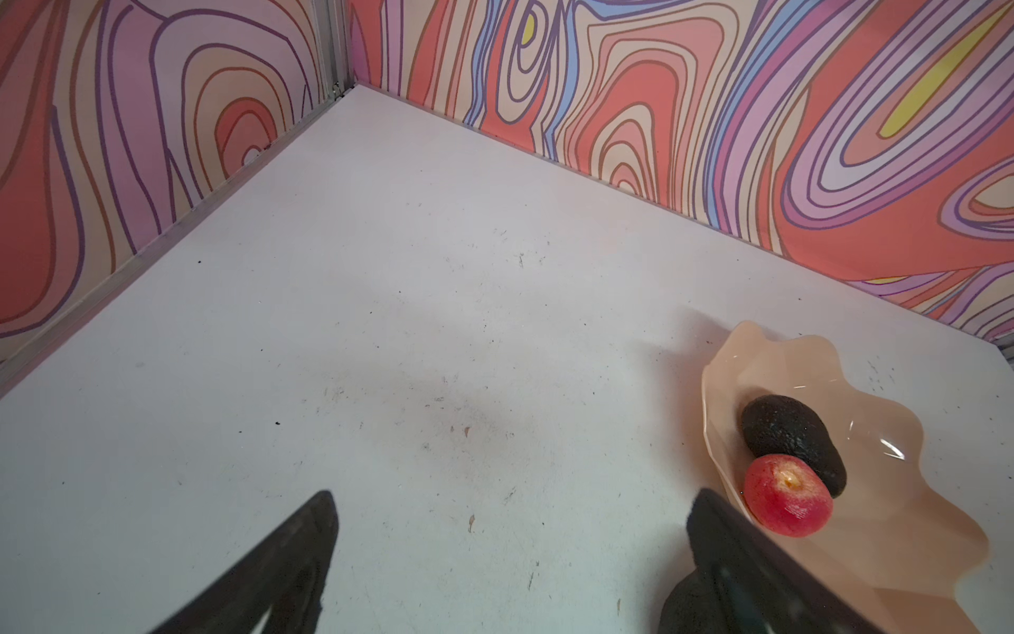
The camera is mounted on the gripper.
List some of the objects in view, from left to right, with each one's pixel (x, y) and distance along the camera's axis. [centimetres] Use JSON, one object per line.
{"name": "dark avocado", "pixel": [770, 423], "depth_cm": 32.4}
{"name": "red apple", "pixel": [782, 493], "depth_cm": 27.8}
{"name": "beige scalloped bowl", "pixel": [891, 547], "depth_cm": 30.8}

